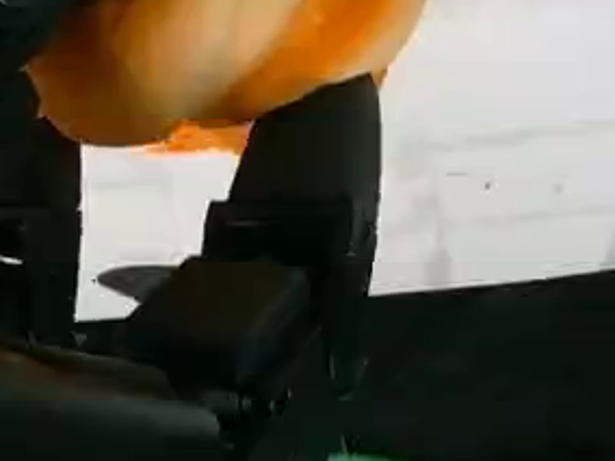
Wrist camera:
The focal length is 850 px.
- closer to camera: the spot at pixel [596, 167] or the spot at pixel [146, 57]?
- The spot at pixel [146, 57]
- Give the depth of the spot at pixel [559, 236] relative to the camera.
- 39.4 centimetres
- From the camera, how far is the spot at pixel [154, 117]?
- 12.2 centimetres
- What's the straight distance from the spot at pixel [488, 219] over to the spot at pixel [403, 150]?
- 9.2 centimetres
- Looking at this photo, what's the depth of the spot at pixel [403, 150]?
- 28.5 centimetres
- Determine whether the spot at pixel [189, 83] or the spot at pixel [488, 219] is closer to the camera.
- The spot at pixel [189, 83]
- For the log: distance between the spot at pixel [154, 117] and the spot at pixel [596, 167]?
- 22.7 centimetres
